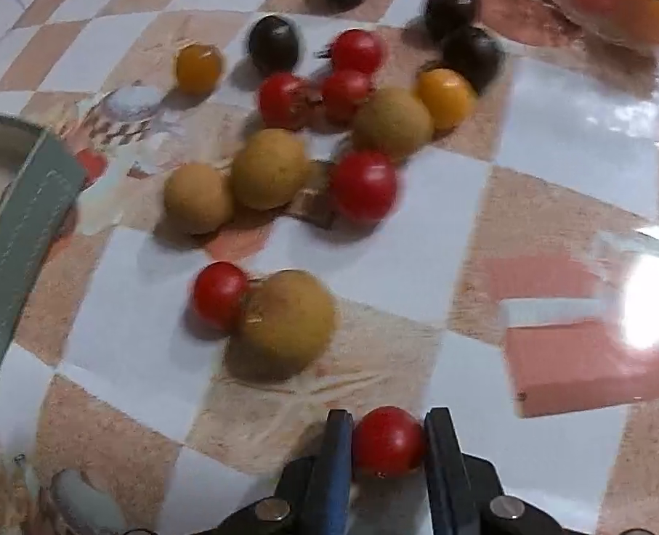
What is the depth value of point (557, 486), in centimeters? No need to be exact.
11
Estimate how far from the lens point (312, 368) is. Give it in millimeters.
134
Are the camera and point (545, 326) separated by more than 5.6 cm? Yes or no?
Yes.
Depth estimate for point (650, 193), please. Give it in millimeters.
137
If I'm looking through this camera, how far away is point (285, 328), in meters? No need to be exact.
0.12
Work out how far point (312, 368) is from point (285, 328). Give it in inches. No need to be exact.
1
